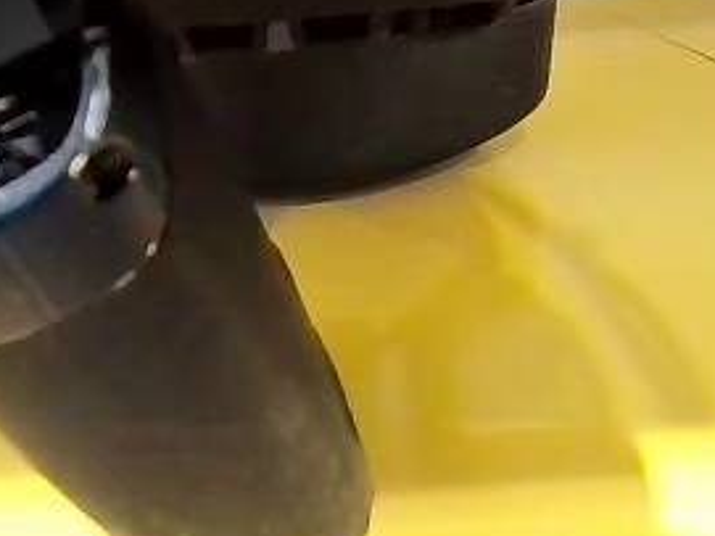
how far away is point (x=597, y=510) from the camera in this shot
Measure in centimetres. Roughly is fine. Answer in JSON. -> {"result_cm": 11}
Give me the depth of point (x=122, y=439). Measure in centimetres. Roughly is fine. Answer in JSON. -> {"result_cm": 6}
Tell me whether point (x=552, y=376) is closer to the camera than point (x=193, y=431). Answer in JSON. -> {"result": false}
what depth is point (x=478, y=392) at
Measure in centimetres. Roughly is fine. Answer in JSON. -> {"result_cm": 13}
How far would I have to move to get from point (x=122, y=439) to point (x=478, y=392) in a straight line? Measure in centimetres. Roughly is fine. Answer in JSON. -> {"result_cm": 8}
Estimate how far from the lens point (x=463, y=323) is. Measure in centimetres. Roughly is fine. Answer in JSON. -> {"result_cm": 15}
